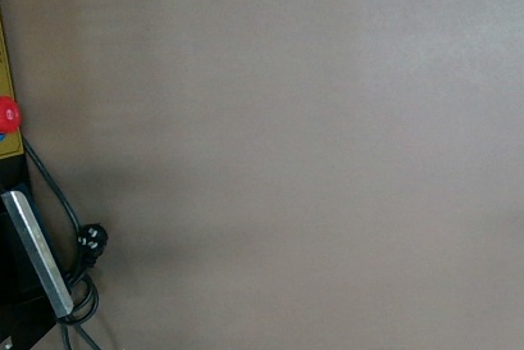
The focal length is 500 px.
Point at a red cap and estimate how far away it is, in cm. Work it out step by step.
Location: (1, 109)
Opposite edges: (3, 96), (3, 133)
Apparent size = 133 - 96 = 37 px
Actual size ≈ 3.9 cm
Distance from the camera = focal length * actual size / apparent size = 500 * 3.9 / 37 = 52.7 cm
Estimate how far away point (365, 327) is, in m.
0.66
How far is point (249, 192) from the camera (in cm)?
61.3
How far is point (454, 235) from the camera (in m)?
0.63
